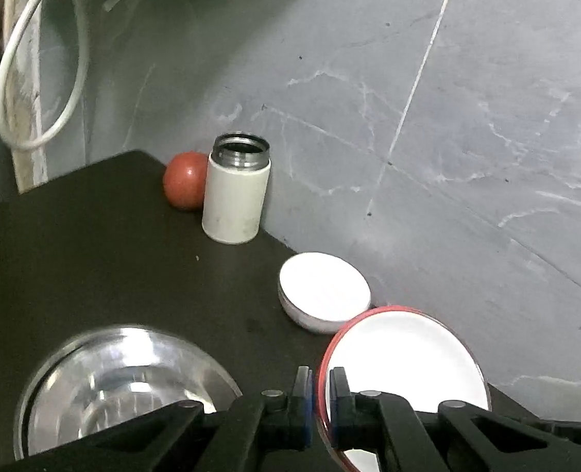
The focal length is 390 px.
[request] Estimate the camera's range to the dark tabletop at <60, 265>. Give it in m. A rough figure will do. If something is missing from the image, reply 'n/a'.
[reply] around 0.35 m
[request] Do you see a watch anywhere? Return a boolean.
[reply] false
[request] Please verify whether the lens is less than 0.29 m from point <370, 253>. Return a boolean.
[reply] false
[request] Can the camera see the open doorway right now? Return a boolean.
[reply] false
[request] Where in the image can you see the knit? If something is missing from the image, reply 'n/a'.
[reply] n/a
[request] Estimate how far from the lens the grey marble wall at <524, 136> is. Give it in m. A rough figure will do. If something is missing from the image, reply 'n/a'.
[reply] around 0.25 m
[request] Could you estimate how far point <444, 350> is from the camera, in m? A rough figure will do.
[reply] around 0.17 m
